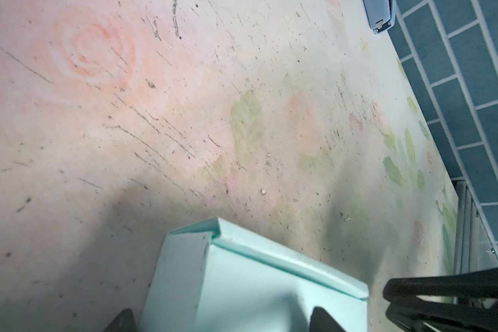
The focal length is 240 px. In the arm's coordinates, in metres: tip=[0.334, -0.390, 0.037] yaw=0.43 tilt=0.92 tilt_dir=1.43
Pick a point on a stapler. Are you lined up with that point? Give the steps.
Stapler: at (379, 4)
Spot straight below the gripper: (218, 320)
Error right in the picture: about 0.267 m
Error up in the picture: about 0.324 m
Picture right, in the arm's axes = (cos(yaw), sin(yaw)) = (cos(0.43), sin(0.43)) = (0.909, 0.417)
Picture up, in the arm's axes = (-sin(yaw), cos(yaw)) = (-0.417, 0.909)
Move = error right * picture right + error up * picture up = 0.267 * (0.909, 0.417) + 0.324 * (-0.417, 0.909) = (0.108, 0.406) m
Target = tip + move = (0.334, -0.390) + (0.108, 0.406) = (0.442, 0.016) m
Length of the move = sqrt(0.108^2 + 0.406^2) = 0.420 m
Lined up (within 0.02 m)? 0.420 >= 0.02, so no
